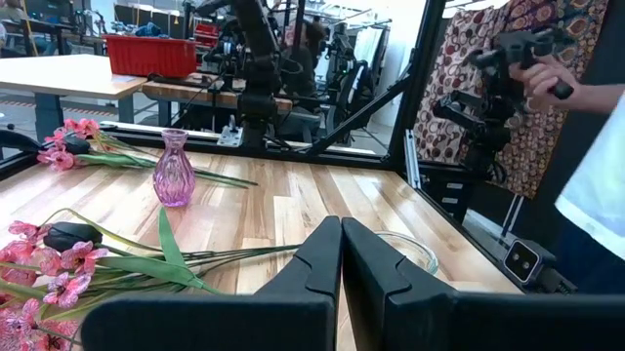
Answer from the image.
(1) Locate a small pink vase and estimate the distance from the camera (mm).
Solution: (175, 170), 465mm
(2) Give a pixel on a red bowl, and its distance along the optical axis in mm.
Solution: There isn't a red bowl in this view.
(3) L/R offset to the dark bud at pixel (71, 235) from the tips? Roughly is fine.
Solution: It's 246mm to the left.
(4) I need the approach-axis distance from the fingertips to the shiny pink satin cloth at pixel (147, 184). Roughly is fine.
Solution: I don't see the shiny pink satin cloth anywhere in the frame.
